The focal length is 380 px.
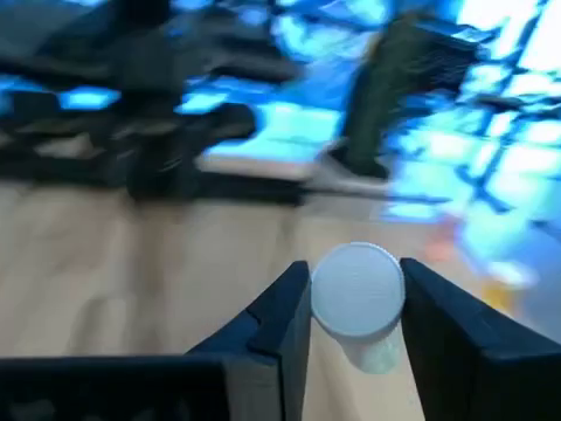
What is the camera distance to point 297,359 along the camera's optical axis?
0.08 m

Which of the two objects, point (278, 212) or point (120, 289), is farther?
point (278, 212)

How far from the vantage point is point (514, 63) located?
317.3 centimetres

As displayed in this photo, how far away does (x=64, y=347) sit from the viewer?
0.40 meters

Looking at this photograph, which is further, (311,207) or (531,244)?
(531,244)

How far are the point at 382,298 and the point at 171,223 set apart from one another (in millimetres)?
530

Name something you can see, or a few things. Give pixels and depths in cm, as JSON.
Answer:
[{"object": "white-capped bottle", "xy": [357, 291], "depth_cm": 9.9}]

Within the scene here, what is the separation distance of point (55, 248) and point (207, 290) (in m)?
0.20

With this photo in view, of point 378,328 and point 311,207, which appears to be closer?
point 378,328

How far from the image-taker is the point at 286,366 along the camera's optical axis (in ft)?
0.22

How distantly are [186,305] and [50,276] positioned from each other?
0.520 ft

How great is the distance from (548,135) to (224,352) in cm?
454.0

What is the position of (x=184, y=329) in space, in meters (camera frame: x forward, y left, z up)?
(0.437, 0.107, -0.133)

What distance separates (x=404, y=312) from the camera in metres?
0.09

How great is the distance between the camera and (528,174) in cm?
363.9

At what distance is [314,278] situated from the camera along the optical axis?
0.336ft

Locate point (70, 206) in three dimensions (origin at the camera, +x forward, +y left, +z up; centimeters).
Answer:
(58.1, 30.2, 0.6)

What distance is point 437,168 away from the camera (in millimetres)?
3287
